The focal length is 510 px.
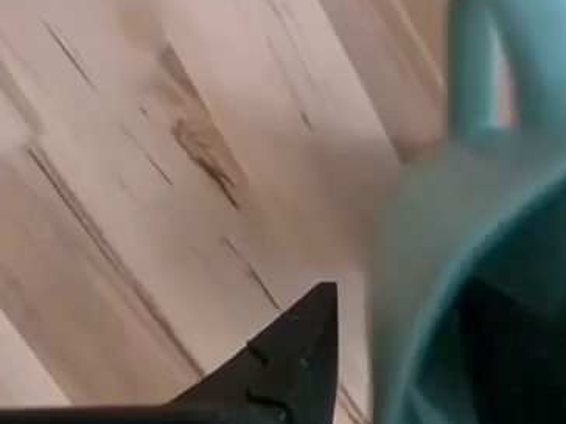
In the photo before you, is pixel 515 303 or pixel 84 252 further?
pixel 84 252

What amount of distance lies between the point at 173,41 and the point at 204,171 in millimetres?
39

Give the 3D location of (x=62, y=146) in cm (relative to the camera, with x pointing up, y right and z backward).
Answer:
(1.9, -6.5, -16.1)

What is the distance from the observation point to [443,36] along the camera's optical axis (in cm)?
14.7

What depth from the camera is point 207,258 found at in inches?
6.49

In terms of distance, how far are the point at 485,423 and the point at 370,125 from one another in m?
0.095

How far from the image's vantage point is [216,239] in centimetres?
16.4

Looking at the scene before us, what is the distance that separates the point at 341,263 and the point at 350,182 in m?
0.027

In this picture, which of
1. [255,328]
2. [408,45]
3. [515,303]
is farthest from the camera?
[255,328]

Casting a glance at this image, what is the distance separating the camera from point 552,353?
6.7cm

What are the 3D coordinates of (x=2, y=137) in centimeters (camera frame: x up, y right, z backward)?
(2.2, -8.2, -16.2)

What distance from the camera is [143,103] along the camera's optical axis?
0.515 feet

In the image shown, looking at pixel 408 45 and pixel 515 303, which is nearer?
pixel 515 303

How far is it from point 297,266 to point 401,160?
47 mm

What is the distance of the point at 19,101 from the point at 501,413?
0.153 m

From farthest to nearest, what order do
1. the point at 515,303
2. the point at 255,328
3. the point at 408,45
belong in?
the point at 255,328, the point at 408,45, the point at 515,303

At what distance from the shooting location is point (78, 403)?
17.7cm

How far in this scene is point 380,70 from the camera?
0.150 meters

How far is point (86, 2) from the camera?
6.00 inches

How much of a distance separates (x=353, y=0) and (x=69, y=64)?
0.278ft

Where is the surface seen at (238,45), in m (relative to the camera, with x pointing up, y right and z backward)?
(0.049, -0.012, -0.152)

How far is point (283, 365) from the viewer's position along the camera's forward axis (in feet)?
0.223
